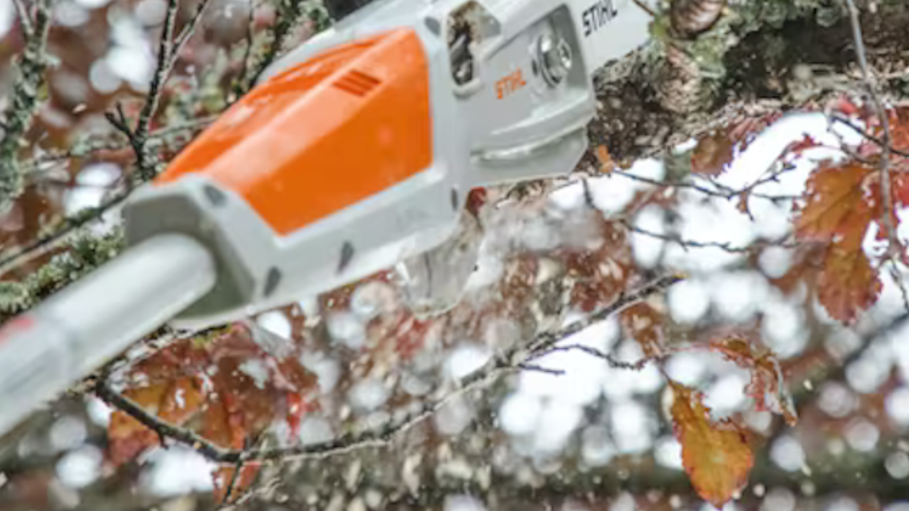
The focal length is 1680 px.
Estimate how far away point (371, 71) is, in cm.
90.2
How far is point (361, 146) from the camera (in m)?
0.865
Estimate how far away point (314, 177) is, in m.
0.827
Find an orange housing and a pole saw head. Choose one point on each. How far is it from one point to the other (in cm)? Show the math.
Orange housing: at (323, 131), depth ≈ 84.5 cm
Pole saw head: at (403, 119), depth ≈ 90.1 cm
Difference across the image ≈ 3.4 cm
Depth difference = 90.1 − 84.5 = 5.6 cm
Straight-line distance = √(difference across the image² + depth difference²) = √(3.4² + 5.6²) = 6.6 cm
